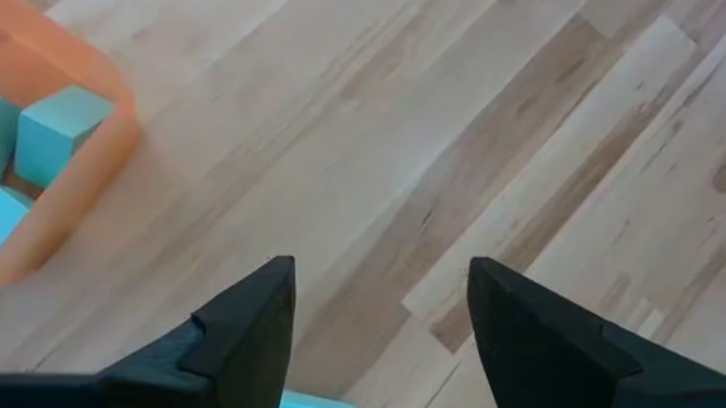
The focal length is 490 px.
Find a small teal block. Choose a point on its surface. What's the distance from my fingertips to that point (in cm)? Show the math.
Where the fingertips would meet: at (390, 282), depth ≈ 11.0 cm
Small teal block: at (62, 118), depth ≈ 25.3 cm
Ahead = object depth − fingertip depth = 25.3 − 11.0 = 14.3 cm
Right of the fingertips ≈ -15.8 cm
Down from the fingertips ≈ -6.0 cm
Straight-line distance = √(ahead² + right² + down²) = √(14.3² + (-15.8)² + (-6.0)²) = 22.1 cm
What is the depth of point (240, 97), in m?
0.29
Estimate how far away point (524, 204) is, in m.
0.31
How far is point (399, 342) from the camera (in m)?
0.28
